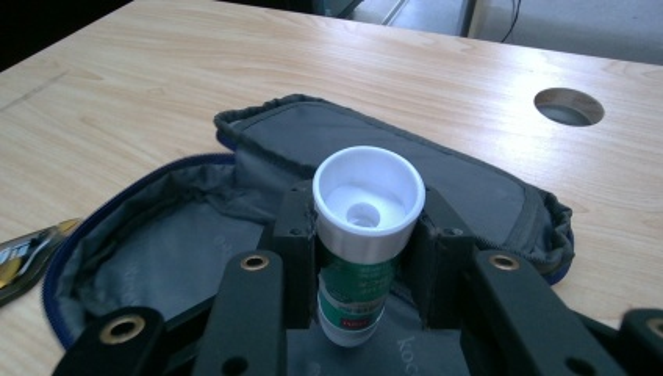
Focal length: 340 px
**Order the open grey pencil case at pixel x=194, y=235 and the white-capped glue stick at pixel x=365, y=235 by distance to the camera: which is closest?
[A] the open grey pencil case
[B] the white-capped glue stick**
[B]

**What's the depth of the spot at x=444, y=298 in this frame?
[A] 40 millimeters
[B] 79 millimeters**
[B]

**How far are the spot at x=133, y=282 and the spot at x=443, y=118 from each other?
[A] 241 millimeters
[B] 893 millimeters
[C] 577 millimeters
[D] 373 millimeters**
[A]

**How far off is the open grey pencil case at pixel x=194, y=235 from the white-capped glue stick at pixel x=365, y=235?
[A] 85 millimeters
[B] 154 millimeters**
[B]

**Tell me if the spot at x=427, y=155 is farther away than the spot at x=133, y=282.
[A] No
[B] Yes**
[B]

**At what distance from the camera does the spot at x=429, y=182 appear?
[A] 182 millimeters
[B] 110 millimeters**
[A]

